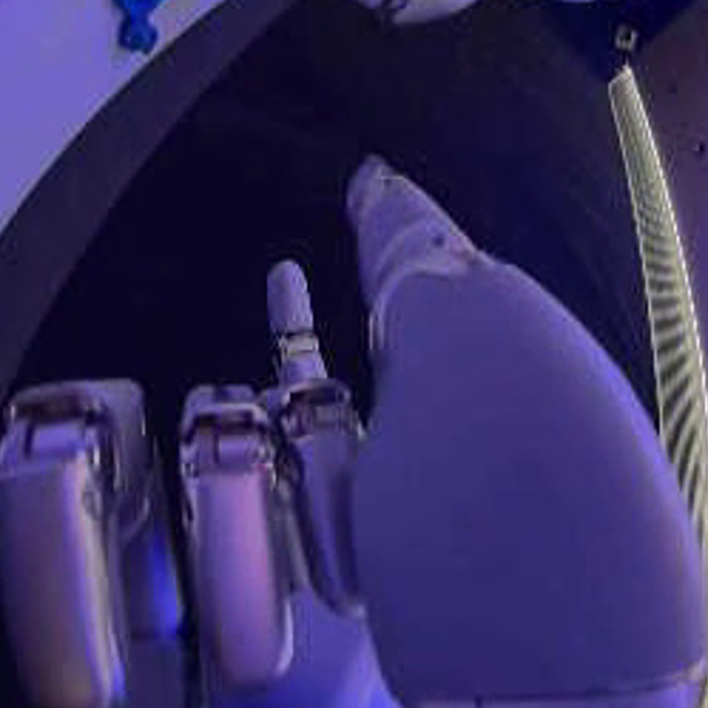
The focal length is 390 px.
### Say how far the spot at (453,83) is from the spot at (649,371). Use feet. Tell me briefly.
Estimated: 3.6 feet.

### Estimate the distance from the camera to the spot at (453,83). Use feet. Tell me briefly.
3.7 feet.

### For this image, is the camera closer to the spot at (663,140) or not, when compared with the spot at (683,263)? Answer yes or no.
no

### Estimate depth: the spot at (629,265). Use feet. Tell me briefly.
I'd estimate 4.3 feet.

